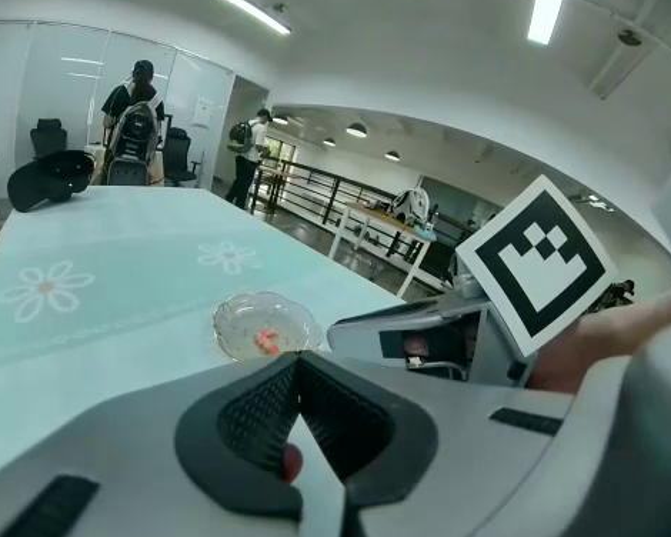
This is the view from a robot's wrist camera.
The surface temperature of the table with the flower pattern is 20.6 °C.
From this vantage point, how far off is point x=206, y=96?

The depth is 2.42 m.

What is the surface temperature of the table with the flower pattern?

The surface temperature of the table is 20.6 °C.

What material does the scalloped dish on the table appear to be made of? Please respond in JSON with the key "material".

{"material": "glass"}

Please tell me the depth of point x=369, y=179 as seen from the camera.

Looks like 4.56 m.

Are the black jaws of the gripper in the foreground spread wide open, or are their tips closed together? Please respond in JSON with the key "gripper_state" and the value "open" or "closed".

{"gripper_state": "closed"}

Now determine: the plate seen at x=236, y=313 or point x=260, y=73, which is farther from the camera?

My answer is point x=260, y=73.

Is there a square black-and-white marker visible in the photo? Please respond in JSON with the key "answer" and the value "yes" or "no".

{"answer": "yes"}

